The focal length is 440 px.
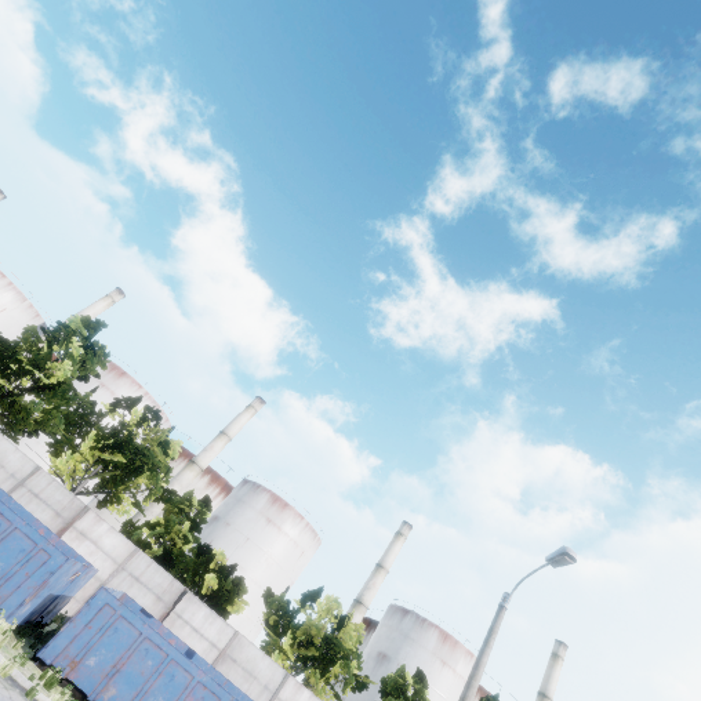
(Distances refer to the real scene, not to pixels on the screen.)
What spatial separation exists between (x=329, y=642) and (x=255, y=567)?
2744 centimetres

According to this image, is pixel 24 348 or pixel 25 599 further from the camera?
pixel 24 348

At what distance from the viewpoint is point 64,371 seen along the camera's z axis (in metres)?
24.7

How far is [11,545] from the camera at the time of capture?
12785 millimetres

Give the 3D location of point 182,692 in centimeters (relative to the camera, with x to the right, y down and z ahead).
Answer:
(-480, 984, 1208)

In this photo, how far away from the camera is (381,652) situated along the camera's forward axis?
160 ft

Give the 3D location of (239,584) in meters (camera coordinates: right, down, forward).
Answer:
(-6.20, 13.19, 23.89)

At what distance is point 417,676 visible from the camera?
24206 mm

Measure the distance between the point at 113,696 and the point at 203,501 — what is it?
17.2 metres

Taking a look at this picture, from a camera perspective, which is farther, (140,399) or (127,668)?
(140,399)

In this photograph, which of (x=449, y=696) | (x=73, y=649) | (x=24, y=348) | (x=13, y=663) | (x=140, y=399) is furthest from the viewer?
(x=449, y=696)

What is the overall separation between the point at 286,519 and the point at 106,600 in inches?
1545

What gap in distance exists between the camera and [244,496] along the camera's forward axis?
51.7m

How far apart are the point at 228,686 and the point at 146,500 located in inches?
447

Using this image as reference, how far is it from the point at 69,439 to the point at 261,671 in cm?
1520

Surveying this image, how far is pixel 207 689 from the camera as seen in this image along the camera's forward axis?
12.3m

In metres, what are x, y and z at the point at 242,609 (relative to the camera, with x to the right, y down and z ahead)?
(-5.91, 14.23, 23.23)

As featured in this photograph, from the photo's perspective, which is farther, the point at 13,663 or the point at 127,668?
the point at 127,668

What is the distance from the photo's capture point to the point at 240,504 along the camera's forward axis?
167 feet

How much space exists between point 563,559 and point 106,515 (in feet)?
285

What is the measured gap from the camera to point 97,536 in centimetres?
1932

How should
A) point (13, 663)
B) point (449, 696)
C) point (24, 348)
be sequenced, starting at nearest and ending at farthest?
1. point (13, 663)
2. point (24, 348)
3. point (449, 696)

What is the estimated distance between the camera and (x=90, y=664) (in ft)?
38.9
